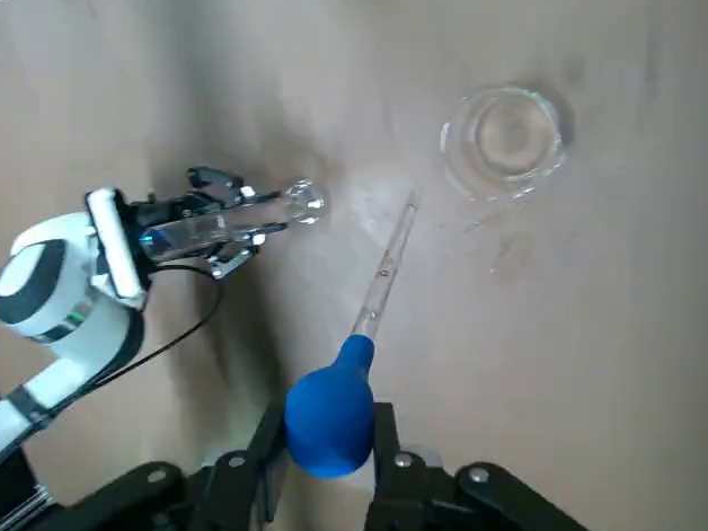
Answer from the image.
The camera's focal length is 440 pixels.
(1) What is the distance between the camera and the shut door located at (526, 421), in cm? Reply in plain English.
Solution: I'd need a view that shows the shut door, and this one doesn't.
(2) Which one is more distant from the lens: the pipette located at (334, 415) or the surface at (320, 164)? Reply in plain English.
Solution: Comparing the pipette located at (334, 415) with the surface at (320, 164), the object at greater depth is the surface at (320, 164).
